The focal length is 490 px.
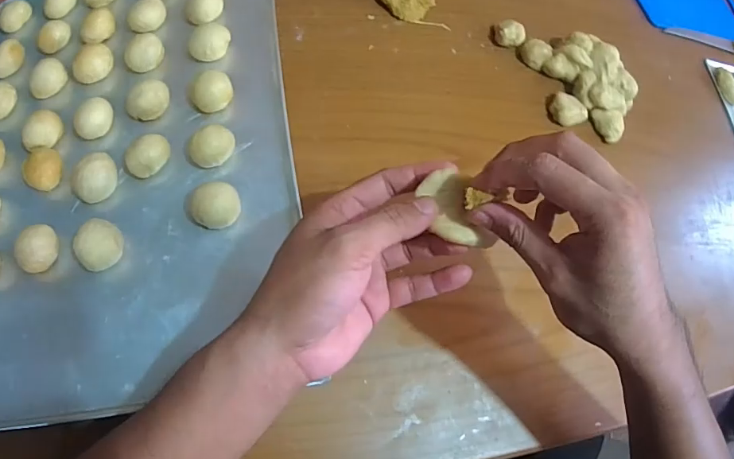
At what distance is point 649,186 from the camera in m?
0.496

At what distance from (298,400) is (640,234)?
0.266 meters

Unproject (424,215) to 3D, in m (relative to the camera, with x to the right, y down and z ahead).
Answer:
(0.033, -0.008, 0.281)

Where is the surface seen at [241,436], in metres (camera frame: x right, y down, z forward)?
(-0.076, 0.119, 0.263)

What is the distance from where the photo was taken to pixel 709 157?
1.752 feet

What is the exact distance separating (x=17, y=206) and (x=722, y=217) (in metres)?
0.764

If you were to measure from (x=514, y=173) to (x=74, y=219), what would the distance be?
334 millimetres

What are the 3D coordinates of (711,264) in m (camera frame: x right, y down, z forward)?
(0.406, 0.035, 0.477)

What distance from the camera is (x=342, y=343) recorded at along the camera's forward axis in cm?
28.4

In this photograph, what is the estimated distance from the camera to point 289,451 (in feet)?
1.131

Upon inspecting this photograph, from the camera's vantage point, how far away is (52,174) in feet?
1.117

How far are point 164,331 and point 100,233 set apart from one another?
86mm

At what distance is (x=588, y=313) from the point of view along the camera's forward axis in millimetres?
243

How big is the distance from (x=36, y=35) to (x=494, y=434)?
58.3 cm

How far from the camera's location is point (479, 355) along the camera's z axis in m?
0.391

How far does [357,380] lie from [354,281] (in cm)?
13.8

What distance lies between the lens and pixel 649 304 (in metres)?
0.236

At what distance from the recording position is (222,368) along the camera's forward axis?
254 mm
